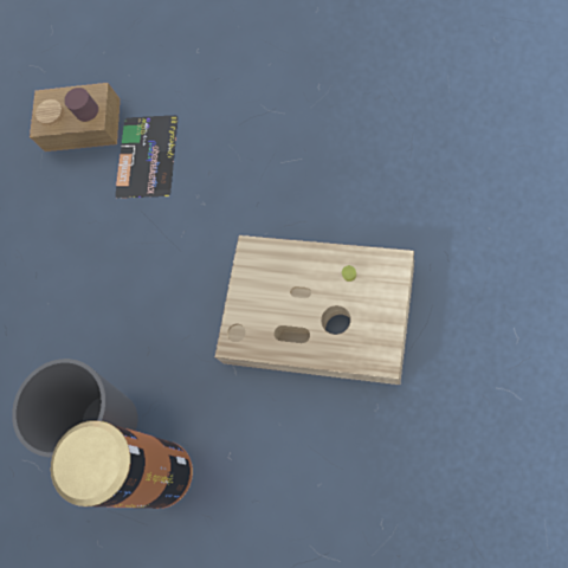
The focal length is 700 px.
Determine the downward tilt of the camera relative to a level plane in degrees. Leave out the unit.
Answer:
68
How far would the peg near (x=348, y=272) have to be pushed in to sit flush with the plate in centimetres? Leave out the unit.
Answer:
0.7
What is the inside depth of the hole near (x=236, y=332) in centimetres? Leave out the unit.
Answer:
0.4
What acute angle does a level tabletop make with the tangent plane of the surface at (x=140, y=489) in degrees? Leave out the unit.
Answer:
90
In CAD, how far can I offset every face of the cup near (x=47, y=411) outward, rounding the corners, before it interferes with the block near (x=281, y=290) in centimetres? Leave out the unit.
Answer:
7.9
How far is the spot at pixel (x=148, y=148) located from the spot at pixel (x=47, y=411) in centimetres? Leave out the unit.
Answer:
26.3
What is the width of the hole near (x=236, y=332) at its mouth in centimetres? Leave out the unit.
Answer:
1.6
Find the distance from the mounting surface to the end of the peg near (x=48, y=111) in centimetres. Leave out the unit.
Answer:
0.6
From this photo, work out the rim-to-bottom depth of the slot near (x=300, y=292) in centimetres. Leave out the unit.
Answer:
0.5
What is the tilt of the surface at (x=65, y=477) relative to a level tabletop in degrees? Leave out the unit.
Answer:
0
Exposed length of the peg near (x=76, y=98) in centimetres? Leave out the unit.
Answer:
2.1
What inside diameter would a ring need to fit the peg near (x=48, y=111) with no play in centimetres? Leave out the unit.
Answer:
2.6
